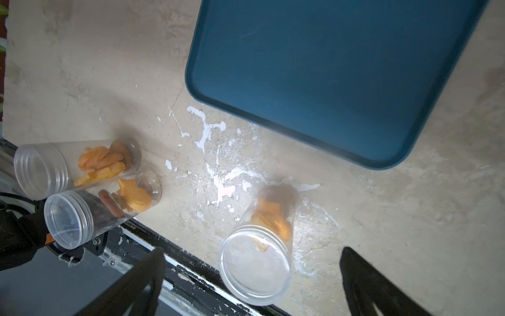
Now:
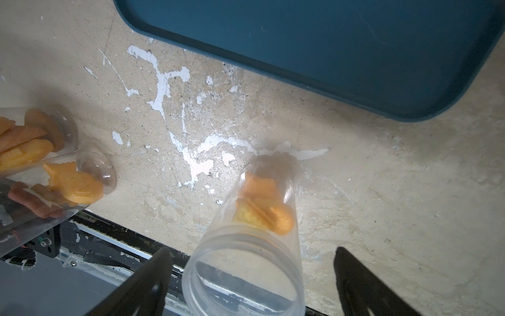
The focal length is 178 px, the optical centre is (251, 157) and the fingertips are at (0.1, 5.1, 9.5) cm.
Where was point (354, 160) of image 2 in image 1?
[339, 194]
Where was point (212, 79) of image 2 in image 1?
[240, 130]
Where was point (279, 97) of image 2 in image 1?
[285, 145]
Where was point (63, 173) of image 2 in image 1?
[129, 186]
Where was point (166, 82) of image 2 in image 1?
[209, 130]
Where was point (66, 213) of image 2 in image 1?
[125, 217]
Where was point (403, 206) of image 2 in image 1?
[380, 234]
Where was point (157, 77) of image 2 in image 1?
[204, 127]
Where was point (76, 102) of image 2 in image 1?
[145, 138]
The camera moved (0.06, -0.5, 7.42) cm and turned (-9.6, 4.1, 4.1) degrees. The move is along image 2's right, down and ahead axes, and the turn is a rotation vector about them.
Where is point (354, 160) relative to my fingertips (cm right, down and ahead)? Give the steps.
Same point in image 1: (339, 194)
Lens distortion: small
With the camera's turn undone = (339, 194) rotated by (9.6, -4.1, -4.1) degrees = (324, 157)
Shift in x = 324 − 354 = -30 px
Pixels from centre = 324 − 251 = 73 px
Depth = (focal length × move right − pixels from centre × move ahead) / shift = (178 × 0.06 − 73 × 7.42) / (-30) = (10.68 − 541.66) / (-30) = -530.98 / (-30) = 17.7 cm
Right of the camera = (x − centre x) × depth / focal length = (354 − 251) × 17.7 / 178 = 10.2 cm
Down from the camera = (y − centre y) × depth / focal length = (160 − 157) × 17.7 / 178 = 0.3 cm
From the fingertips = (right, down, depth) − fingertips = (10.2, 0.3, 17.7) − (0.1, 5.1, 9.5) = (10.1, -4.8, 8.2) cm
Would closing now pinch that exact spot? no
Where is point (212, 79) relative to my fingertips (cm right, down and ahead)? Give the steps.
Same point in image 1: (240, 130)
Lens distortion: small
With the camera's turn undone = (240, 130) rotated by (9.6, -4.1, -4.1) degrees = (223, 99)
Shift in y = 99 − 79 = 20 px
Pixels from centre = 99 − 157 = -58 px
Depth = (focal length × move down − pixels from centre × move ahead) / shift = (178 × (-0.5) − (-58) × 7.42) / 20 = (-89 − (-430.36)) / 20 = 341.36 / 20 = 17.1 cm
Right of the camera ≈ -3.7 cm
Down from the camera ≈ -7.0 cm
From the fingertips = (right, down, depth) − fingertips = (-3.7, -7.0, 17.1) − (0.1, 5.1, 9.5) = (-3.8, -12.1, 7.6) cm
Would closing now pinch that exact spot? no
